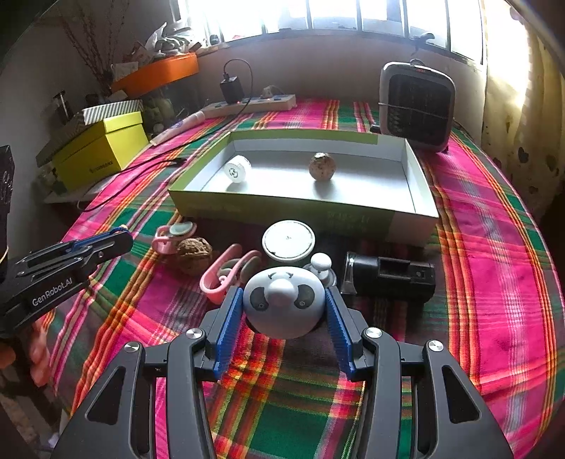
Query: If you stretched a string from point (253, 78) straight to point (230, 292), how long would it be?
Result: ~66.1 cm
Query: which one is more distant point (114, 161) or point (127, 329)
Result: point (114, 161)
Query: From where this photo was taken, how far away is point (219, 206)?
Result: ~18.5 cm
